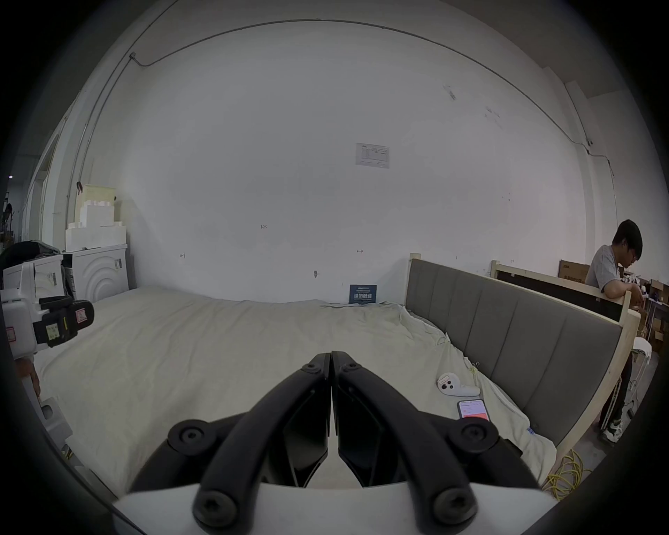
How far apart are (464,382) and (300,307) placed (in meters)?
0.897

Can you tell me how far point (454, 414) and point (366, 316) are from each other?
0.681 meters

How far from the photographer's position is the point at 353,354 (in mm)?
643

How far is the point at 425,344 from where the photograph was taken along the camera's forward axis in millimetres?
675

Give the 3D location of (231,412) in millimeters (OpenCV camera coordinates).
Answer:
(-245, 344, 347)

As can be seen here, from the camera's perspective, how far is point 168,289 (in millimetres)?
1132

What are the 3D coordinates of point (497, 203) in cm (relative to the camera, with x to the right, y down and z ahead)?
(136.5, -54.5, 123.4)

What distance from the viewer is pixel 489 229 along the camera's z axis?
1.267m

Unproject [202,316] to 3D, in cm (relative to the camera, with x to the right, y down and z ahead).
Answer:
(-65.4, 24.1, 82.4)

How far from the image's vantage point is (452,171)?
117.8cm

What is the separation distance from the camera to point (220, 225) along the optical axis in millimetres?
1144

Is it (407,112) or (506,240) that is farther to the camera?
(506,240)

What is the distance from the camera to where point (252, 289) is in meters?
1.218

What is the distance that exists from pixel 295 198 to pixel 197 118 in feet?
3.630

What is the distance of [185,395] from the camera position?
0.349m

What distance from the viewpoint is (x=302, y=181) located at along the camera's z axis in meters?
1.142

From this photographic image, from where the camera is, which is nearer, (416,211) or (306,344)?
(306,344)

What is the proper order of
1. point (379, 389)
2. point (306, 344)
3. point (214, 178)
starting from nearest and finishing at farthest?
1. point (379, 389)
2. point (306, 344)
3. point (214, 178)

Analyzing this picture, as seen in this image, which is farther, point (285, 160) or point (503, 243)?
point (503, 243)

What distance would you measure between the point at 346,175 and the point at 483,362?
1.185 metres

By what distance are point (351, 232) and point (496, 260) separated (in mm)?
1274

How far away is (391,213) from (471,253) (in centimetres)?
72.7

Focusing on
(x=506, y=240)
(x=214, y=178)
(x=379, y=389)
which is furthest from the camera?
(x=506, y=240)
